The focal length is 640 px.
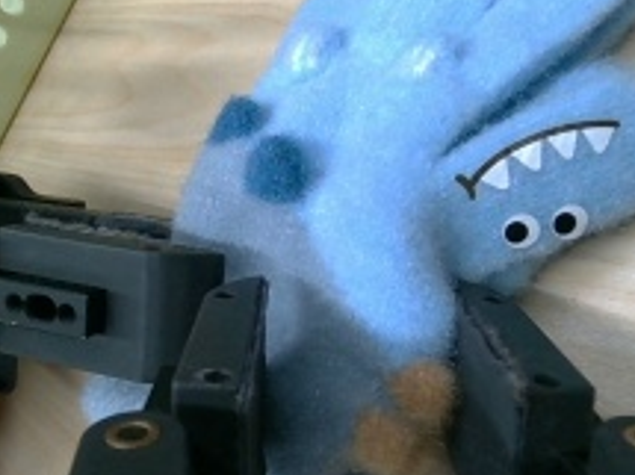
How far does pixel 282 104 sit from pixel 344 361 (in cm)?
5.5

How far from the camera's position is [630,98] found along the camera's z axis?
0.101 m

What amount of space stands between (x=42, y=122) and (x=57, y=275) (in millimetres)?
163

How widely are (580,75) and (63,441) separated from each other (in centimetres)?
15.2

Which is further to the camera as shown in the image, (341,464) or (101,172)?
(101,172)

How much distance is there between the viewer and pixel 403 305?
0.332 feet

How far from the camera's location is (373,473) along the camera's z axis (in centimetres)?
10.0

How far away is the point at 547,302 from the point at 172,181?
11.4cm

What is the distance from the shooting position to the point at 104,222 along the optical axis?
14.9 cm

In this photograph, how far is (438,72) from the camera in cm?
11.3

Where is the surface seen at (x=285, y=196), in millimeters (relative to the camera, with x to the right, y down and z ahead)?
(-6, -8, 120)

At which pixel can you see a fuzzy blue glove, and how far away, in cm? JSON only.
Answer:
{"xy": [403, 210], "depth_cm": 10.7}

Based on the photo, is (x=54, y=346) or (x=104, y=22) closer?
(x=54, y=346)

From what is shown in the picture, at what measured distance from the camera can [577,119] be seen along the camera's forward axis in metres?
0.102

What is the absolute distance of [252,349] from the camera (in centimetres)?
7.7

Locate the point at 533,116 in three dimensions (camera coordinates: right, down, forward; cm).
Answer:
(3.4, -1.9, 10.6)

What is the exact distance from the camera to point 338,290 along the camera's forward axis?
10.9 centimetres
